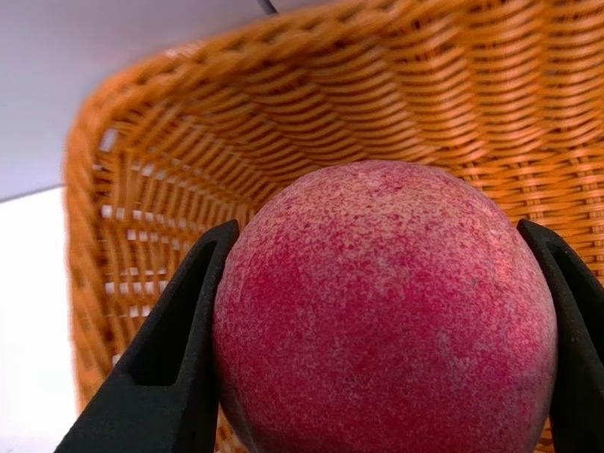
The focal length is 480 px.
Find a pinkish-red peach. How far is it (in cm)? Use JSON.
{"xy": [385, 316], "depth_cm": 7.4}
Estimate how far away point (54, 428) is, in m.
0.272
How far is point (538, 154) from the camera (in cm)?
20.1
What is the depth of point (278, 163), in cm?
21.0
